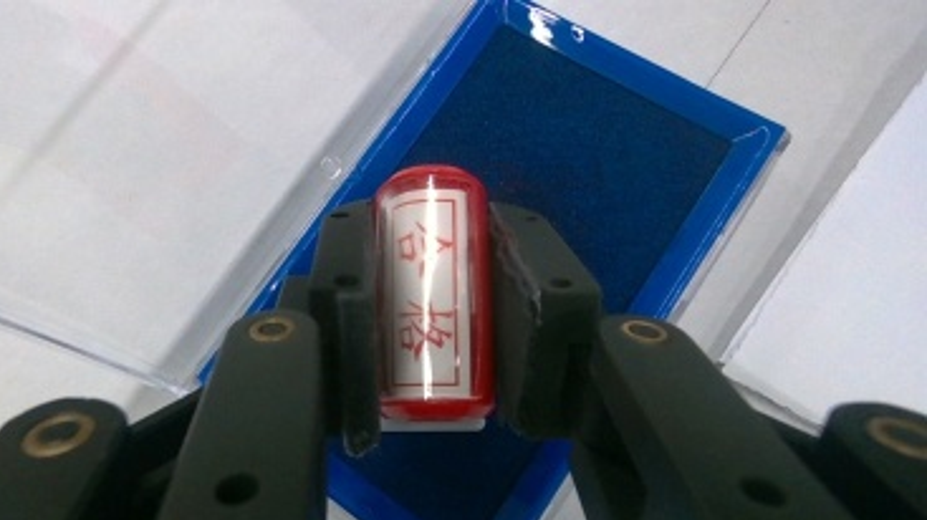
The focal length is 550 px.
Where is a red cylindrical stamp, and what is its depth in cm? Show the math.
Location: (433, 291)
Edge pixels: (430, 165), (438, 420)
Size in the image = sqrt((438 - 430)**2 + (420 - 165)**2) = 255 px
True size ~ 4.9 cm
Distance = focal length * true size / size in the image = 550 * 4.9 / 255 = 10.6 cm
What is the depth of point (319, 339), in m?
0.079
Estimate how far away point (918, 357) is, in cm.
12.8
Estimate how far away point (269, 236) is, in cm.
15.6
